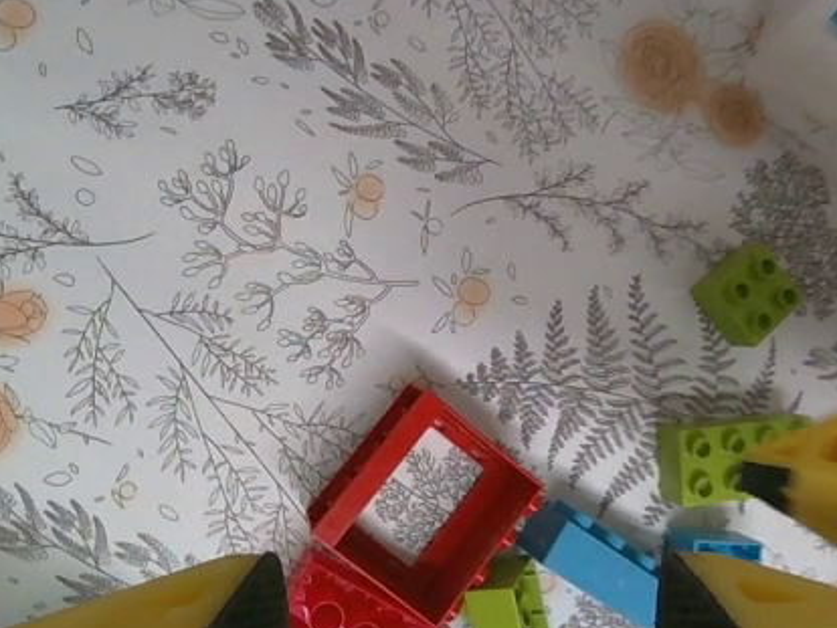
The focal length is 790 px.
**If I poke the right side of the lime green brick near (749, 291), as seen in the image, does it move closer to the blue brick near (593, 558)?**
yes

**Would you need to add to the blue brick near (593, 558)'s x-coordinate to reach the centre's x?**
no

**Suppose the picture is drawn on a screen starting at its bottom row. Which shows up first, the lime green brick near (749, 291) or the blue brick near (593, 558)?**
the blue brick

